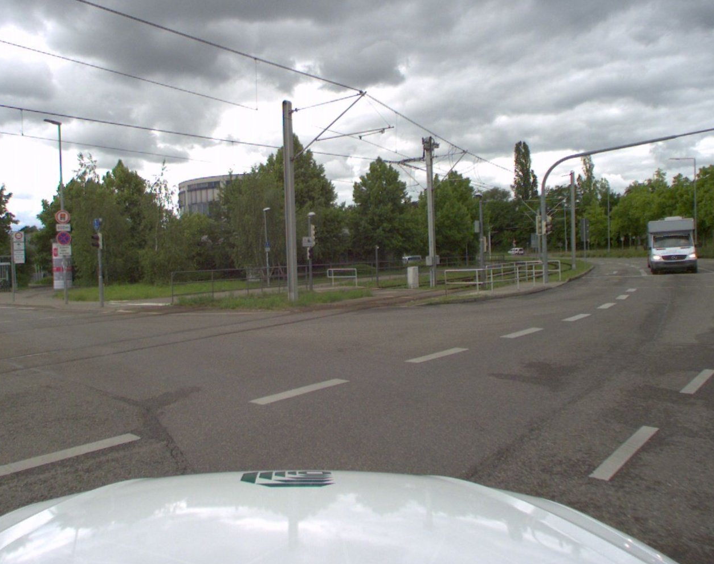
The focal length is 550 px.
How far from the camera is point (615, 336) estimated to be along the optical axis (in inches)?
414

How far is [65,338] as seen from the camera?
12190 millimetres

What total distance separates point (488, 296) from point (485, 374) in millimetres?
12237

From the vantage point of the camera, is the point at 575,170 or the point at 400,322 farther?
the point at 575,170

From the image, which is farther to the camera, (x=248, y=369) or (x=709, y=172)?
(x=709, y=172)

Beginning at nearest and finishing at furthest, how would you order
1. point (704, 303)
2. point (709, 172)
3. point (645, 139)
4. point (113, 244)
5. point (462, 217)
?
1. point (704, 303)
2. point (645, 139)
3. point (113, 244)
4. point (462, 217)
5. point (709, 172)

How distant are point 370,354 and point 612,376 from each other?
345 cm

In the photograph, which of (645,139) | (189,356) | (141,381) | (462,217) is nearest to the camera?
(141,381)

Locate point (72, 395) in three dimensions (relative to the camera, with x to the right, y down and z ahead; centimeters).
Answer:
(-354, 139, 645)

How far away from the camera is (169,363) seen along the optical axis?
8.54 m

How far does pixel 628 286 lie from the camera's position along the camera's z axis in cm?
2283

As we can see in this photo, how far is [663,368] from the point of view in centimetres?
780

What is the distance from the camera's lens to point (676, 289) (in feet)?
68.3

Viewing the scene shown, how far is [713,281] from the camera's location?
24.0m

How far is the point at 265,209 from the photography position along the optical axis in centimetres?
3515

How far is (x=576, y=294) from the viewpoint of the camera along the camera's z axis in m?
20.2

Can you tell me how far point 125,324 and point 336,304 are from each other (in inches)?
297

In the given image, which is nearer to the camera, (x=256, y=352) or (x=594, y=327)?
(x=256, y=352)

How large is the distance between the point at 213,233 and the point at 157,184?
13931 millimetres

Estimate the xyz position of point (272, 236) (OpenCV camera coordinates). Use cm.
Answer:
(-591, -303, 3658)

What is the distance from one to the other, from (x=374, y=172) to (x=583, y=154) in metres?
28.0

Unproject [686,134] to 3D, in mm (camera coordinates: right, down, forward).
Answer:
(13349, -6072, 24938)

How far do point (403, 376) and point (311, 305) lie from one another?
1246 cm
